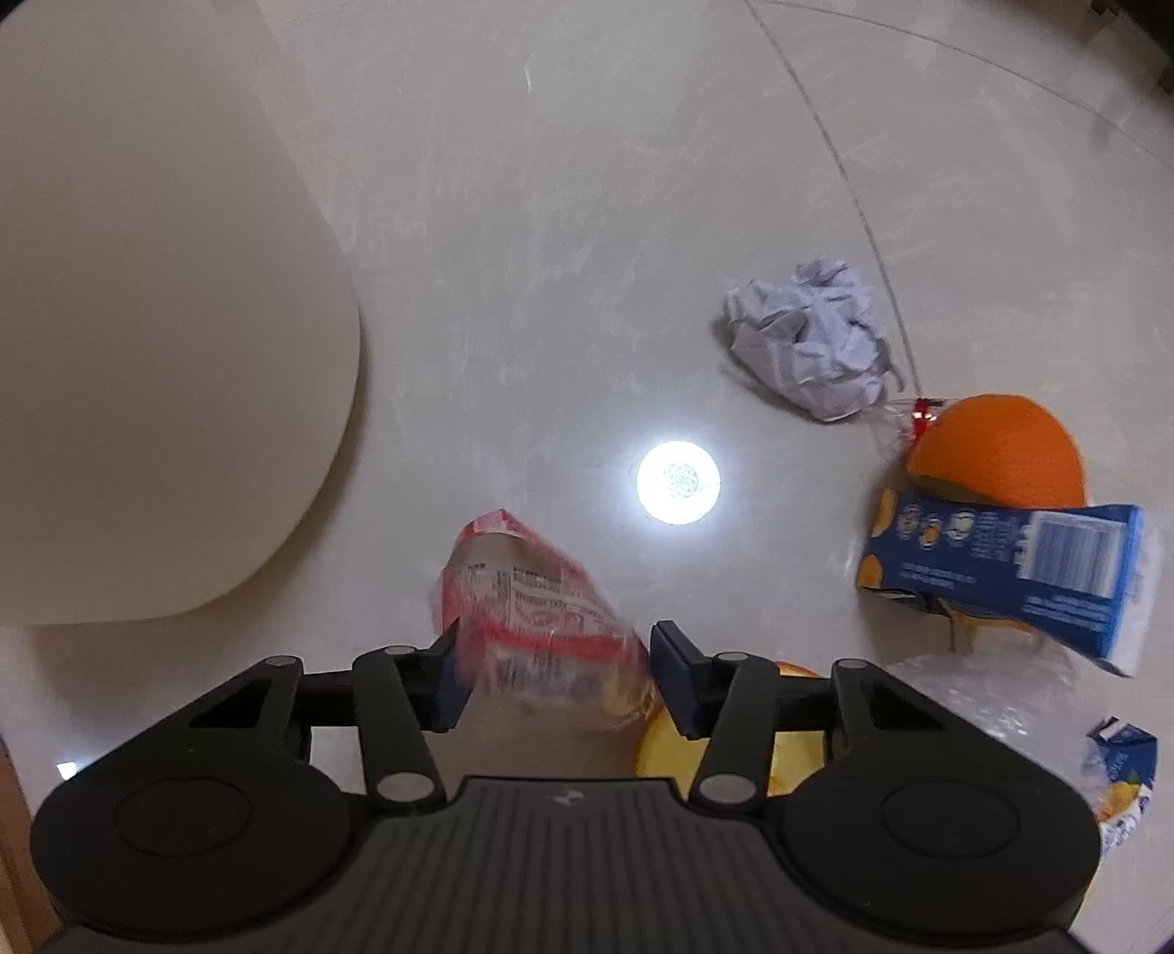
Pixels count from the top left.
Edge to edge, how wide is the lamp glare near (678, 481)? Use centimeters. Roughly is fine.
3 cm
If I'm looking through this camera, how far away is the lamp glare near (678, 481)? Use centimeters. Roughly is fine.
21 cm
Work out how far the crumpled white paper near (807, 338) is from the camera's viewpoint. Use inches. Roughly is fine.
7 in
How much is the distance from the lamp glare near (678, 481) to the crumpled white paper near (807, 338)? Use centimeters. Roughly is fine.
7 cm
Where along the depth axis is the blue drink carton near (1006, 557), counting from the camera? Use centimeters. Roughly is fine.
12 cm
